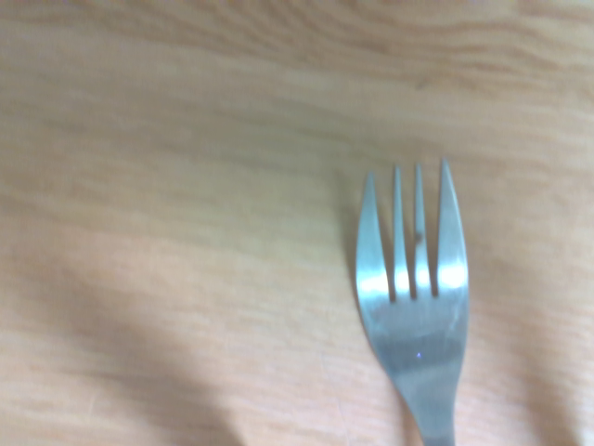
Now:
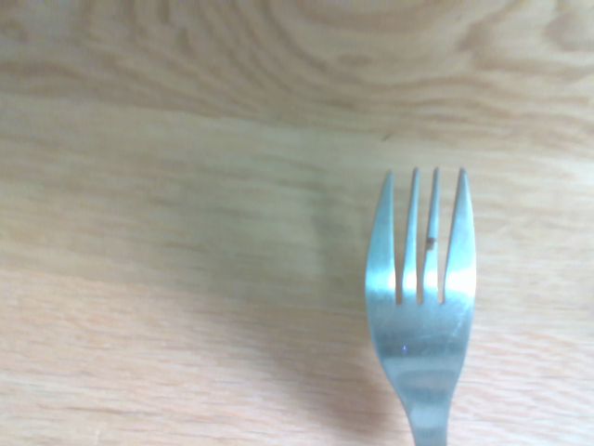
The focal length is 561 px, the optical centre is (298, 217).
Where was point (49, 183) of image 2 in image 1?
[47, 121]
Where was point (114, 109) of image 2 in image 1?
[123, 42]
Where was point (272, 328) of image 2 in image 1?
[286, 291]
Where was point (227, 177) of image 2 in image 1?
[244, 123]
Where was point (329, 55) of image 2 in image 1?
out of view
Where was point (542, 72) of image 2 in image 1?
[592, 22]
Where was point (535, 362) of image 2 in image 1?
[575, 340]
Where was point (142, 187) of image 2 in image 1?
[150, 130]
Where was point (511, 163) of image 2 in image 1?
[557, 119]
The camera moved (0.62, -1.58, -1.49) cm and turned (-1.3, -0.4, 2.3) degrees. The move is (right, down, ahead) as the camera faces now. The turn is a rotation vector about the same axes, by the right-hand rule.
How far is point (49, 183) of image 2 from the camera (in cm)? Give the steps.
Match in image 1: (47, 121)
Lens distortion: small
Without the rotation = (47, 121) rotated by (1.3, 0.4, -2.3) degrees = (47, 118)
Shift in y = 118 − 183 = -65 px
Pixels from centre = 118 − 217 = -99 px
Depth = (focal length × move down − pixels from centre × move ahead) ÷ shift = (561 × (-1.58) − (-99) × (-1.49)) ÷ (-65) = (-886.38 − 147.51) ÷ (-65) = -1033.89 ÷ (-65) = 15.9 cm
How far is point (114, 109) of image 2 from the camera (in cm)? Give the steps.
Match in image 1: (123, 42)
Lens distortion: small
Without the rotation = (123, 42) rotated by (1.3, 0.4, -2.3) degrees = (119, 35)
Shift in y = 35 − 109 = -74 px
Pixels from centre = 35 − 217 = -182 px
Depth = (focal length × move down − pixels from centre × move ahead) ÷ shift = (561 × (-1.58) − (-182) × (-1.49)) ÷ (-74) = (-886.38 − 271.18) ÷ (-74) = -1157.56 ÷ (-74) = 15.6 cm
